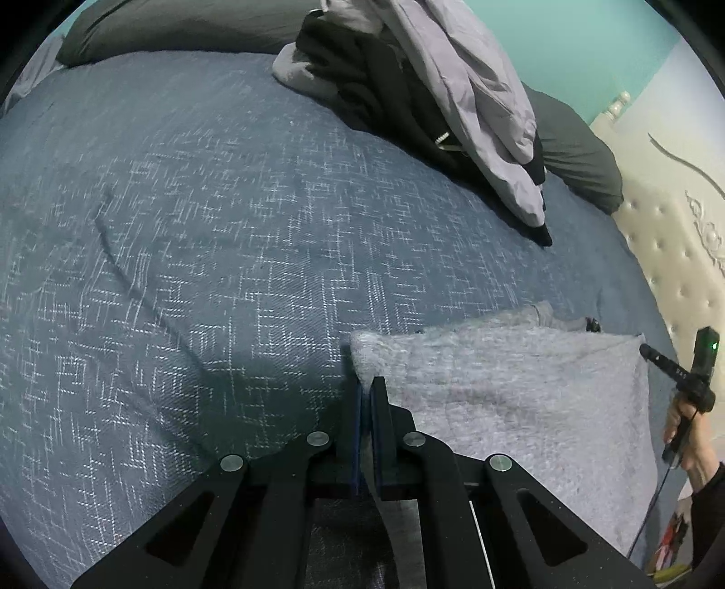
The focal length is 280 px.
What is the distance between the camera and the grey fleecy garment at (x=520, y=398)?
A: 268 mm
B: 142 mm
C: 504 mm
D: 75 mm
B
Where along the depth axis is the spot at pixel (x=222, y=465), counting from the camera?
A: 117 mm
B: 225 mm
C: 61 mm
C
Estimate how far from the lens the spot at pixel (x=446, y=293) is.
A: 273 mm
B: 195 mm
B
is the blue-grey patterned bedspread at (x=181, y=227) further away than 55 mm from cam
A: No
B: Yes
B
